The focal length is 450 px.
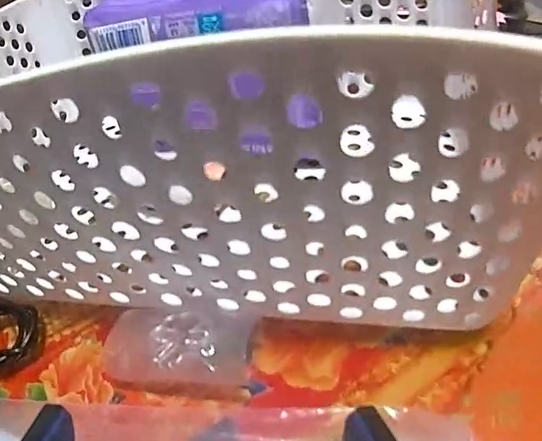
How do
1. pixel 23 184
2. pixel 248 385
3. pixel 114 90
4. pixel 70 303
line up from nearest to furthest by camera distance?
pixel 114 90, pixel 23 184, pixel 248 385, pixel 70 303

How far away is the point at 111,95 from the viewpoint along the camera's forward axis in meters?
0.098

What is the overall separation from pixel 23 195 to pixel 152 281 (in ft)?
0.188

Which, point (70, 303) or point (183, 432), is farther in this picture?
point (70, 303)

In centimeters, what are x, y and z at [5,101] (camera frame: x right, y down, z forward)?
(-6.7, -3.4, 10.0)

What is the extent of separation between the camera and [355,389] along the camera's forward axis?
0.525 ft

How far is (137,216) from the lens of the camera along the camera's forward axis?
5.15 inches

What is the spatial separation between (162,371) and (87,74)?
0.380 ft

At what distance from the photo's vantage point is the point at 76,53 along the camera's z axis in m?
0.297

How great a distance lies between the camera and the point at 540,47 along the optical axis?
0.247ft

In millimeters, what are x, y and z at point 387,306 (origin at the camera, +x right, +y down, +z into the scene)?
(41, 29, 153)

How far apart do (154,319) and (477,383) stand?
5.21 inches

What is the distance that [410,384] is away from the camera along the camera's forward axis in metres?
0.159

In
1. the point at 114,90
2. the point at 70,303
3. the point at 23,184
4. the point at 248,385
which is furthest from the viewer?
the point at 70,303

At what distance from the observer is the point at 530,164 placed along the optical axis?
99 millimetres

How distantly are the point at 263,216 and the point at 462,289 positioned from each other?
0.072m

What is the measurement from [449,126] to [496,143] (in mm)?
13

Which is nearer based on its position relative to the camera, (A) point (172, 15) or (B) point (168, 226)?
(B) point (168, 226)

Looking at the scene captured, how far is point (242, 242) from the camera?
13.5 cm

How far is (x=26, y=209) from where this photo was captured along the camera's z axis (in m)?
0.135

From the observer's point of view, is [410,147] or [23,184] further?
[23,184]

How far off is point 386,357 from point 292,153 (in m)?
0.101

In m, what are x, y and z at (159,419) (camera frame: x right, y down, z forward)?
(-0.040, 0.072, 0.150)
